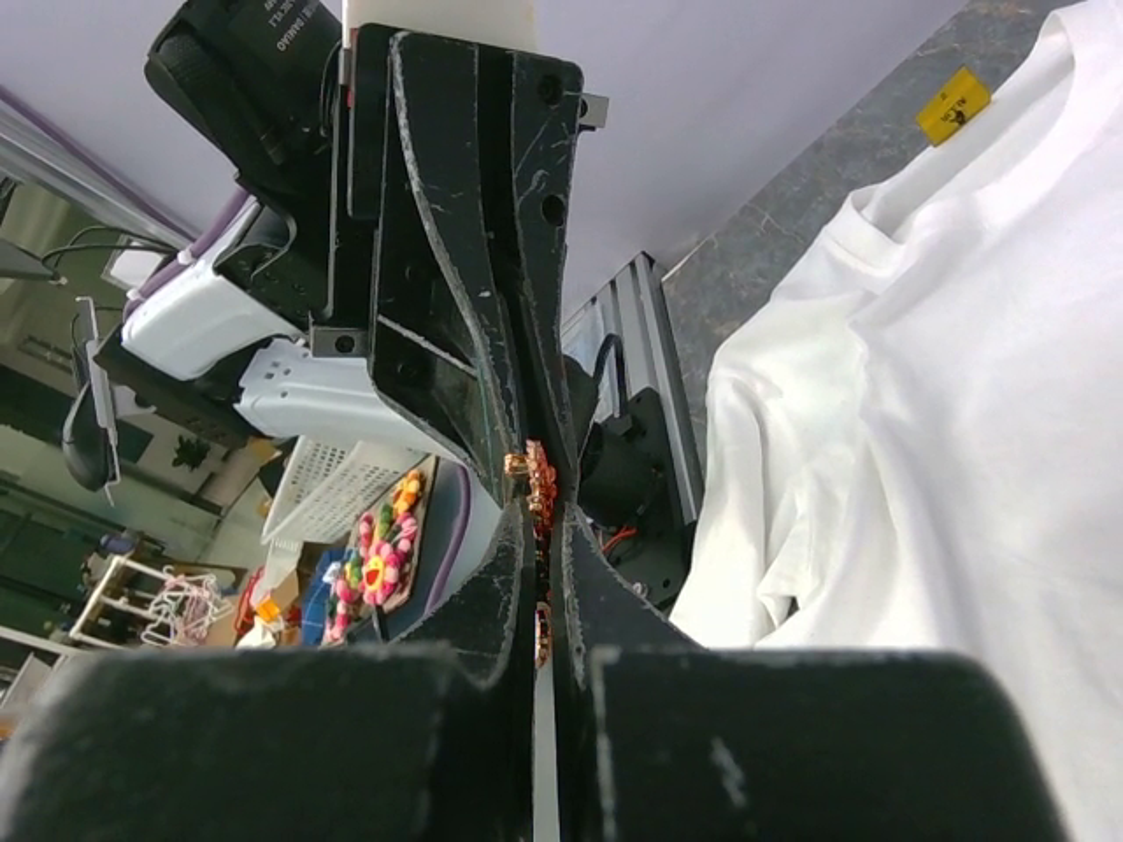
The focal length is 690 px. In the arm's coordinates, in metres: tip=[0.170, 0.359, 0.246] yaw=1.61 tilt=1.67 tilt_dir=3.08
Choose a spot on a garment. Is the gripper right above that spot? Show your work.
Garment: pixel (915, 481)
Going straight down, the gripper lands at: (1005, 789)
Gap right in the image ~ 0.026 m (measured in the arm's xy plane; from this camera angle, the point appears left of the landing spot)
Gap up in the image ~ 0.130 m
Image right, in the arm's axes = (cos(yaw), sin(yaw)) = (cos(1.61), sin(1.61)) = (-0.039, 0.999)
Image up, in the arm's axes = (-sin(yaw), cos(yaw)) = (-0.999, -0.039)
Move = gap right * image right + gap up * image up = 0.026 * (-0.039, 0.999) + 0.130 * (-0.999, -0.039) = (-0.131, 0.021) m
New position = tip + move = (0.170, 0.359) + (-0.131, 0.021) = (0.039, 0.380) m
Distance to move = sqrt((-0.131)**2 + 0.021**2) = 0.133 m
Lined up (within 0.02 m)? 0.133 >= 0.02, so no
